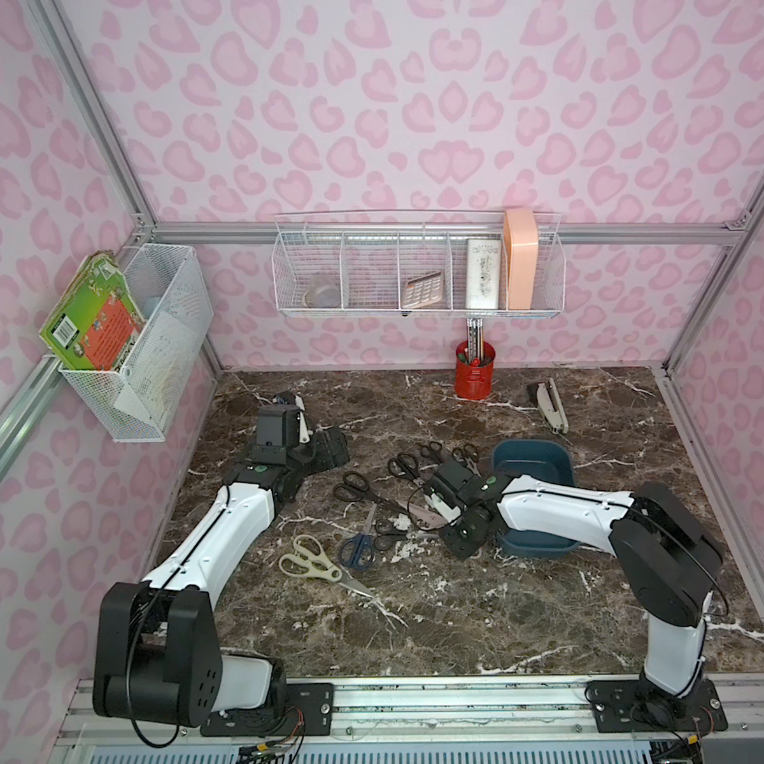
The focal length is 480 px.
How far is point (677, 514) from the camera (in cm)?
51.6
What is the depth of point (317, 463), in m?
0.793
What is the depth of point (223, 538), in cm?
51.4
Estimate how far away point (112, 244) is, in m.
0.874
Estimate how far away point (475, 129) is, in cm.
84.9
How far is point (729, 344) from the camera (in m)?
1.065
